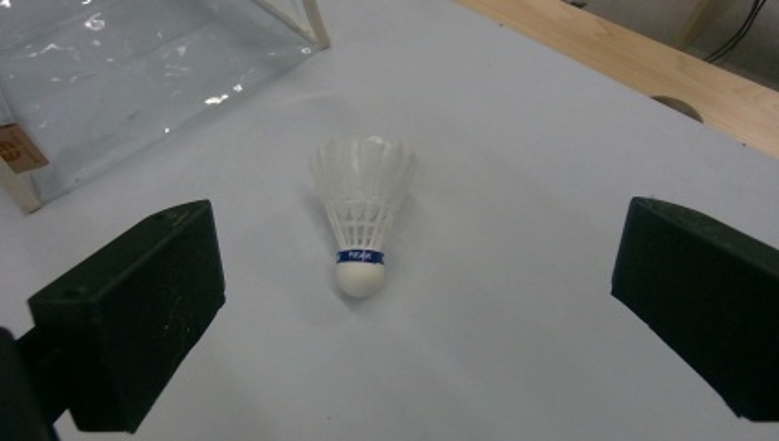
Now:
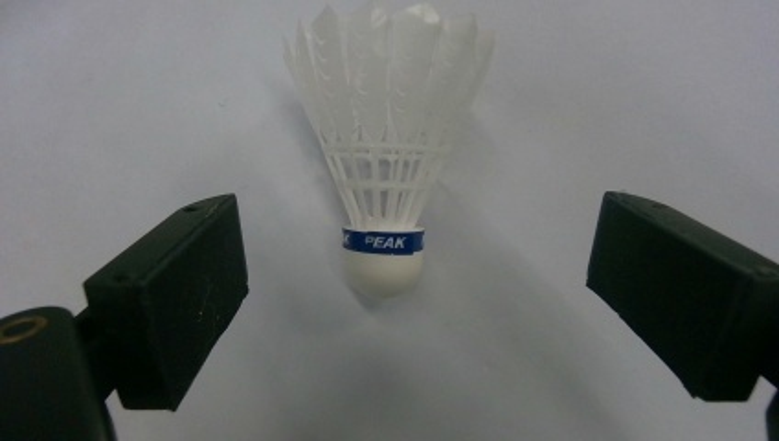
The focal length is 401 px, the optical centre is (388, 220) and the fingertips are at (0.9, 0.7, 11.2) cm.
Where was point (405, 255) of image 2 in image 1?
[372, 263]
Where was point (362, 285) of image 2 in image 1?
[346, 284]
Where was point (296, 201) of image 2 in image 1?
[309, 249]
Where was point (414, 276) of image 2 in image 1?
[378, 278]
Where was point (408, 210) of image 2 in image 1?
[374, 238]
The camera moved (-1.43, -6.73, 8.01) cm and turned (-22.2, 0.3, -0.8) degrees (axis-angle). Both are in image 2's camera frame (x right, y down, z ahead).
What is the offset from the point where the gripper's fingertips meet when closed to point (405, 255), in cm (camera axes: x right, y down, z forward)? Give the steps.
In image 1: (372, 263)
Lens distortion: small
Corrected for the turn = (372, 263) rotated by (22.2, -0.3, 0.8) degrees = (370, 104)
Shift in y = 104 - 255 = -151 px
Pixels from centre = 104 - 220 = -116 px
Depth = (focal length * move down - pixels from centre * move ahead) / shift = (401 * (-6.73) - (-116) * 8.01) / (-151) = (-2698.73 - (-929.16)) / (-151) = -1769.57 / (-151) = 11.7 cm
Right of the camera = (x - centre x) * depth / focal length = (405 - 388) * 11.7 / 401 = 0.5 cm
Down from the camera = (y - centre y) * depth / focal length = (255 - 220) * 11.7 / 401 = 1.0 cm
From the fingertips = (right, down, depth) - fingertips = (0.5, 1.0, 11.7) - (0.9, 0.7, 11.2) = (-0.4, 0.3, 0.5) cm
Between the fingers? yes
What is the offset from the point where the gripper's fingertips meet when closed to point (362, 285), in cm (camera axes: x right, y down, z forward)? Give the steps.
In image 1: (346, 284)
Lens distortion: small
Corrected for the turn = (346, 284) rotated by (22.2, -0.3, 0.8) degrees = (343, 126)
Shift in y = 126 - 285 = -159 px
Pixels from centre = 126 - 220 = -94 px
Depth = (focal length * move down - pixels from centre * move ahead) / shift = (401 * (-6.73) - (-94) * 8.01) / (-159) = (-2698.73 - (-752.94)) / (-159) = -1945.79 / (-159) = 12.2 cm
Right of the camera = (x - centre x) * depth / focal length = (362 - 388) * 12.2 / 401 = -0.8 cm
Down from the camera = (y - centre y) * depth / focal length = (285 - 220) * 12.2 / 401 = 2.0 cm
From the fingertips = (right, down, depth) - fingertips = (-0.8, 2.0, 12.2) - (0.9, 0.7, 11.2) = (-1.7, 1.3, 1.0) cm
Between the fingers? maybe
